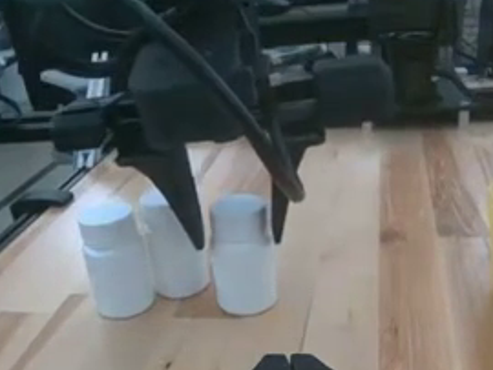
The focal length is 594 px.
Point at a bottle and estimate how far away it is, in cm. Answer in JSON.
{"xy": [243, 255], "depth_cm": 36.4}
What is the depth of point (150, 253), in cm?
39.9
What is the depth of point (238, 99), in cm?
25.4
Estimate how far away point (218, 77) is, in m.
0.247
